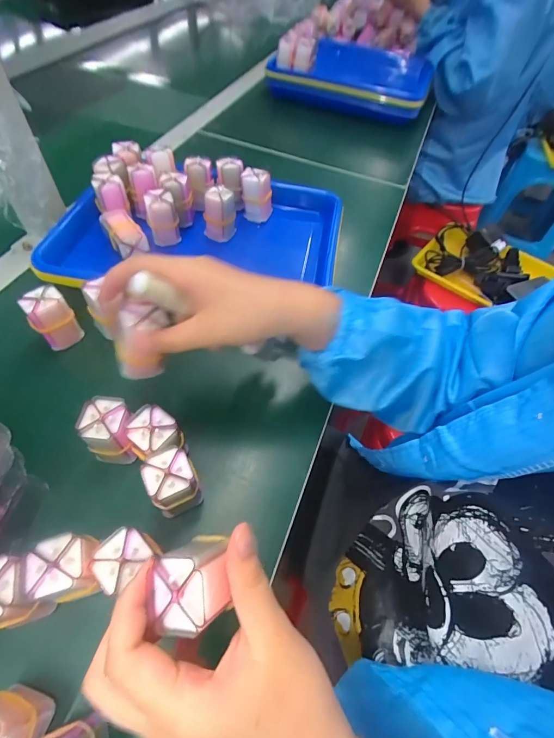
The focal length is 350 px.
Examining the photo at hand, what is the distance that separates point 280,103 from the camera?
74.8 cm

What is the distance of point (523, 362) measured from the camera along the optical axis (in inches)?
9.98

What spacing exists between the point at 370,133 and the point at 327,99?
157mm

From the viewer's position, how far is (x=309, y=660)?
0.611 feet

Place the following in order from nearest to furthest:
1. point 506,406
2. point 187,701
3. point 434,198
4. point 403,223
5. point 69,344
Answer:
1. point 187,701
2. point 506,406
3. point 69,344
4. point 434,198
5. point 403,223

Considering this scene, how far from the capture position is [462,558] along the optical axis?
221 mm

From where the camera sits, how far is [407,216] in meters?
1.165

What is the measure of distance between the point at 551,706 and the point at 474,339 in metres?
0.228

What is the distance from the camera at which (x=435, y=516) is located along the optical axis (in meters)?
0.255

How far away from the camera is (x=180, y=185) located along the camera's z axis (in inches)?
16.57

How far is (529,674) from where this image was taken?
6.59 inches

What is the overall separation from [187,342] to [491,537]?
23.0 cm

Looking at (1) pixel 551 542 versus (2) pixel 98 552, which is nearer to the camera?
(1) pixel 551 542

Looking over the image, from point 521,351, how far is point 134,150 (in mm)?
489

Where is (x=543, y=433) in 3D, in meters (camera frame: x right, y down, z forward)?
(0.147, 0.036, 0.195)

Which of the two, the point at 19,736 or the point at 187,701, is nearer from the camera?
the point at 187,701

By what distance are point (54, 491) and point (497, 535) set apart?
0.372 metres

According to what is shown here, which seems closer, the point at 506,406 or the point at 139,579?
the point at 139,579

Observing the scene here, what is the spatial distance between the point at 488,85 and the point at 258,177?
69.7cm

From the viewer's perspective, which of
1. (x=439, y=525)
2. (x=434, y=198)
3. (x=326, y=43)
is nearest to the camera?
(x=439, y=525)

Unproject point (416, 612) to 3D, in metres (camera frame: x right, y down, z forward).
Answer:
(0.111, 0.194, 0.282)

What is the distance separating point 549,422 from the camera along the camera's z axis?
0.195m

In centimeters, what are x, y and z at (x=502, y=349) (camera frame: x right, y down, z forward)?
(17.1, -1.5, 26.8)
